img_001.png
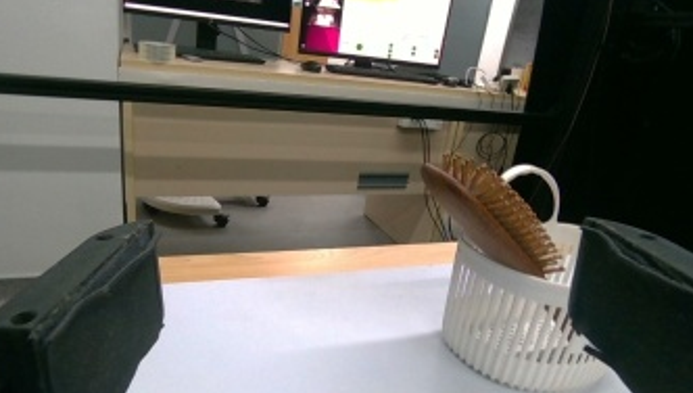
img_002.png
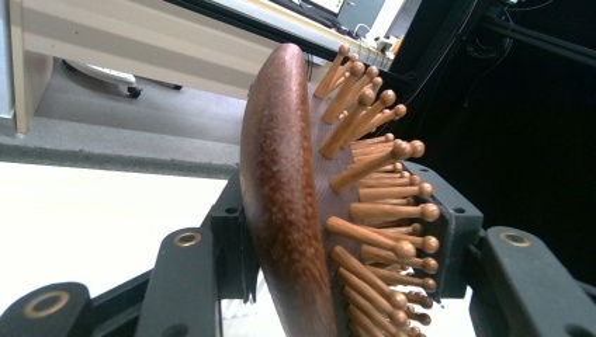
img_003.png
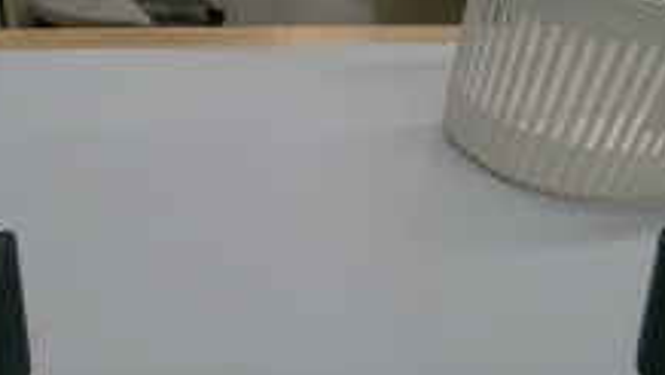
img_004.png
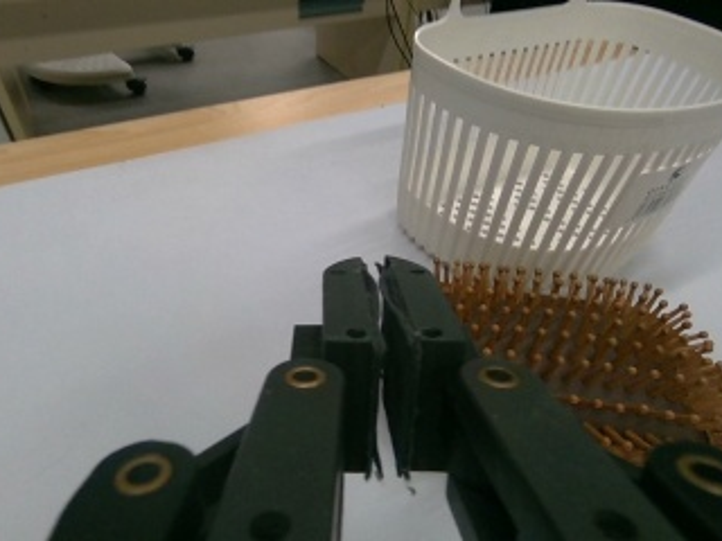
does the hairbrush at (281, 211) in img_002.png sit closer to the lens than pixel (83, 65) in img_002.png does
Yes

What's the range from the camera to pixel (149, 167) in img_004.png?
Around 0.31 metres

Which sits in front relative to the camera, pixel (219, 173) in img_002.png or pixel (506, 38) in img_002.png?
Pixel (506, 38) in img_002.png

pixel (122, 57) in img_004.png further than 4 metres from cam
No

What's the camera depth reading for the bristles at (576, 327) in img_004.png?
Around 0.11 metres

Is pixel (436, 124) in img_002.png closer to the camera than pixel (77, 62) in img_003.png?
No

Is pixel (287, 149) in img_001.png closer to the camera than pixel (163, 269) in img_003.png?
No

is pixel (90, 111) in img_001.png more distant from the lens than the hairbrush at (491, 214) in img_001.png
Yes

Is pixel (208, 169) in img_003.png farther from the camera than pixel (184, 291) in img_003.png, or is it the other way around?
Pixel (208, 169) in img_003.png

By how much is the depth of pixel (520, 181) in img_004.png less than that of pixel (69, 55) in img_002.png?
0.85 metres

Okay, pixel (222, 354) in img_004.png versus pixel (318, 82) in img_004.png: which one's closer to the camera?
Pixel (222, 354) in img_004.png

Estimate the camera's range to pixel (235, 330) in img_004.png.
Around 0.22 metres

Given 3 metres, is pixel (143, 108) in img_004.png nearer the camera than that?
Yes

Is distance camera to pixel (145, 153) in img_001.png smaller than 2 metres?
Yes

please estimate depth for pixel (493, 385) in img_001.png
Around 0.36 metres

